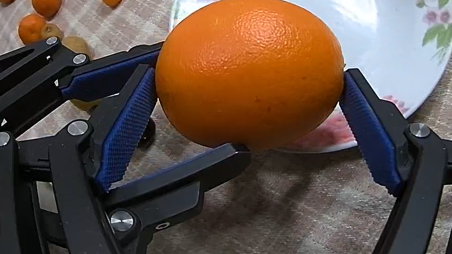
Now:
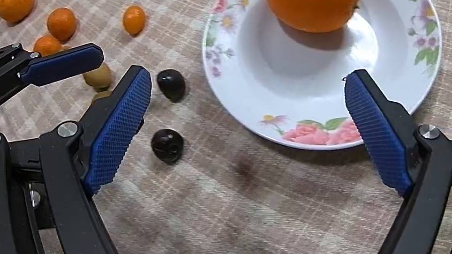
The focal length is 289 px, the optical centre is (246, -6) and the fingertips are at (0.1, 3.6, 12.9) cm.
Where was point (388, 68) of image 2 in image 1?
[392, 46]
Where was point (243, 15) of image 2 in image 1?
out of view
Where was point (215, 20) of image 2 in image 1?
out of view
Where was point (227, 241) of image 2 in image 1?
[198, 238]
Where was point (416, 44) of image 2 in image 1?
[425, 19]
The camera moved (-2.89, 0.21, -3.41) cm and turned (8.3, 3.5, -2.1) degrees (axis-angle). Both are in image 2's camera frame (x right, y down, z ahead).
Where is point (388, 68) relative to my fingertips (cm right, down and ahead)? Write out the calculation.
Same point in image 1: (392, 46)
Lens distortion: too large to triangulate
Depth ≈ 18.6 cm
Right of the camera ≈ 10.3 cm
Down from the camera ≈ 5.3 cm
From the fingertips = (right, down, depth) − fingertips = (10.3, 5.3, 18.6) − (0.1, 3.6, 12.9) = (10.2, 1.7, 5.7) cm
Would the fingertips close on that exact spot? no
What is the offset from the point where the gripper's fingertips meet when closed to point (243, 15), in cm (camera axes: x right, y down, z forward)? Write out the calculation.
Same point in image 1: out of view, so can't triangulate
Depth ≈ 23.8 cm
Right of the camera = (x − centre x) × depth ÷ focal length = (243 − 246) × 23.8 ÷ 289 = -0.2 cm
Down from the camera = (y − centre y) × depth ÷ focal length = (15 − (-6)) × 23.8 ÷ 289 = 1.7 cm
From the fingertips = (right, down, depth) − fingertips = (-0.2, 1.7, 23.8) − (0.1, 3.6, 12.9) = (-0.3, -1.9, 10.9) cm
Would the fingertips close on that exact spot? no
